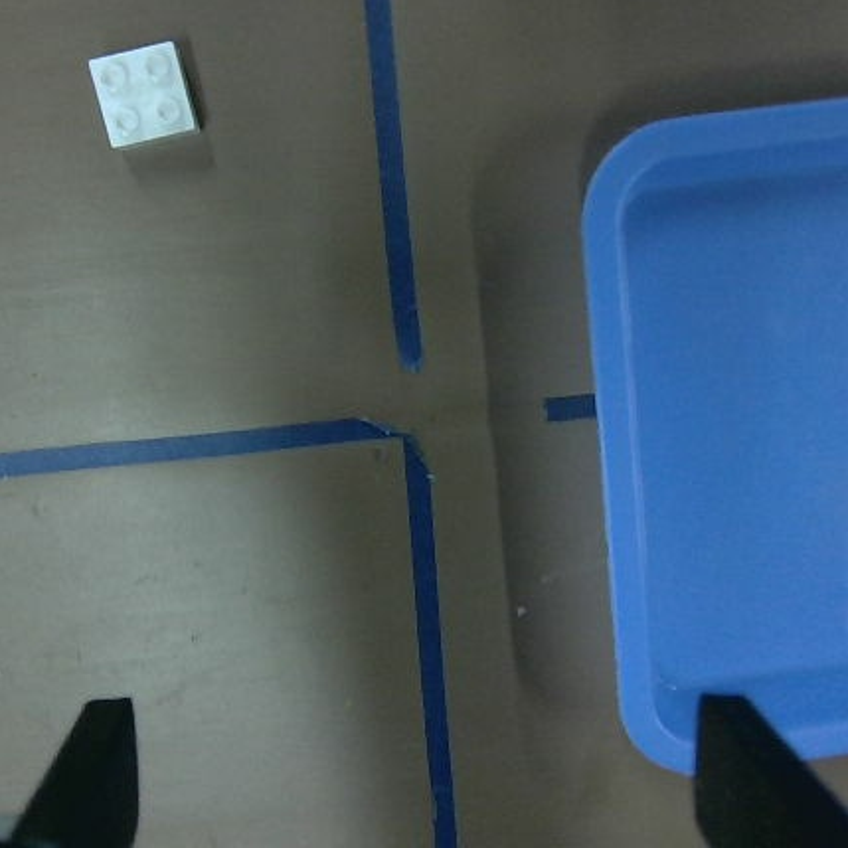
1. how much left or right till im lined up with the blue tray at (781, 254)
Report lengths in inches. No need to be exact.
right by 6
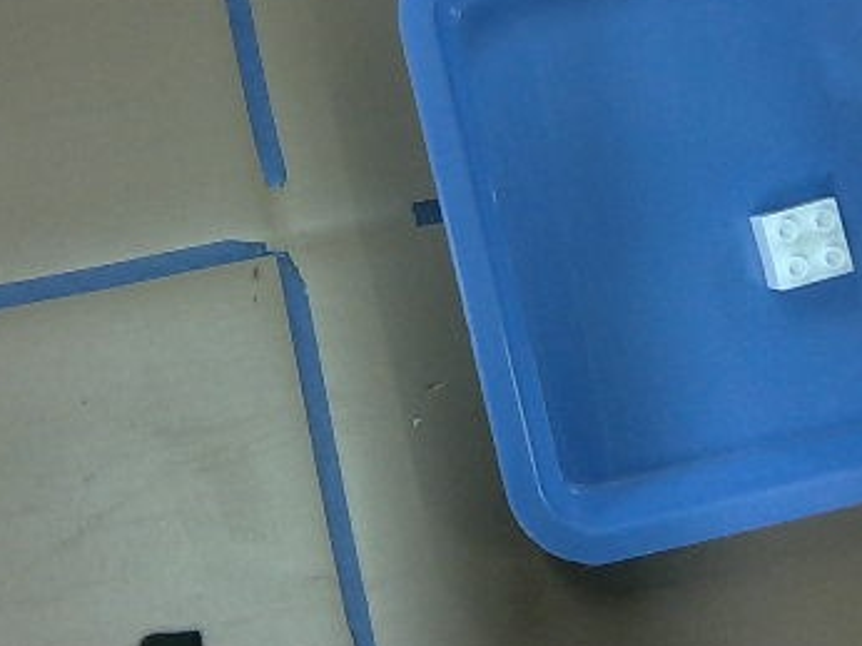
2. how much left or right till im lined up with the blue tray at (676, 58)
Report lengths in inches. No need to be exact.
right by 3
